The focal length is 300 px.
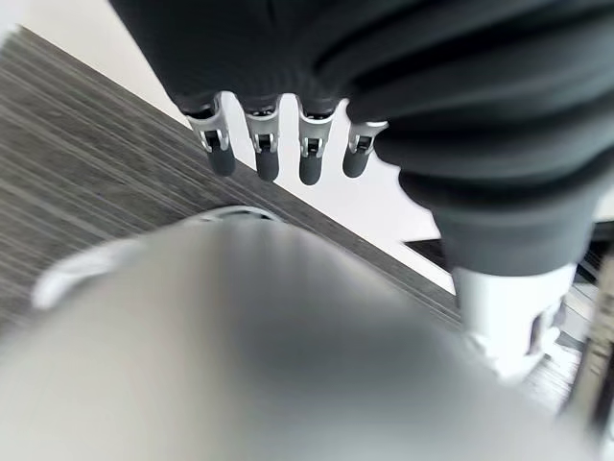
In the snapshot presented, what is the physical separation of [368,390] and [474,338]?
0.110 meters

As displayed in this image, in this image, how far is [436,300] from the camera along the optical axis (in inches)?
31.54

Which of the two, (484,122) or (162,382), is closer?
(484,122)

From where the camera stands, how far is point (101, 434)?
8.0 cm

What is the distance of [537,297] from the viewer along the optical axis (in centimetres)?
13.5

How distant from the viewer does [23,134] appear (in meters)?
0.551

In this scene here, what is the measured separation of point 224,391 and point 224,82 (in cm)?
8.7

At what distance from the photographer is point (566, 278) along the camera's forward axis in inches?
5.03

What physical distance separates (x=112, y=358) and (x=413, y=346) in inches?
4.50

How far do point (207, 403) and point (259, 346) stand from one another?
2.7 cm

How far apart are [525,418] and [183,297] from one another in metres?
0.150

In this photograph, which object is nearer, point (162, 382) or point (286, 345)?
point (162, 382)

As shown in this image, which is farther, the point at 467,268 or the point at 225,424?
the point at 467,268

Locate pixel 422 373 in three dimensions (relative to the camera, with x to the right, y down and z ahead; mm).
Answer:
(42, 48, 116)

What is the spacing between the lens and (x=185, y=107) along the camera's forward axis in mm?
93

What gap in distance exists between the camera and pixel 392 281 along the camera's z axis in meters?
0.763

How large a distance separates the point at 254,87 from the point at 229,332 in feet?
0.282

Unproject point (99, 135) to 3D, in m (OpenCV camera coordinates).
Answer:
(-0.419, -0.218, 0.584)

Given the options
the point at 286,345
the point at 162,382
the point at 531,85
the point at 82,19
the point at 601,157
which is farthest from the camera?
the point at 82,19

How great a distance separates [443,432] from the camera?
9.6 centimetres

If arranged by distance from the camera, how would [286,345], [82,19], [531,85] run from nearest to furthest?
[531,85] < [286,345] < [82,19]

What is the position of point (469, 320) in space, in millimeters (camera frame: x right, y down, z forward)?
(87, 41, 169)

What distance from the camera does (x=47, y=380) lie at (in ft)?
0.313
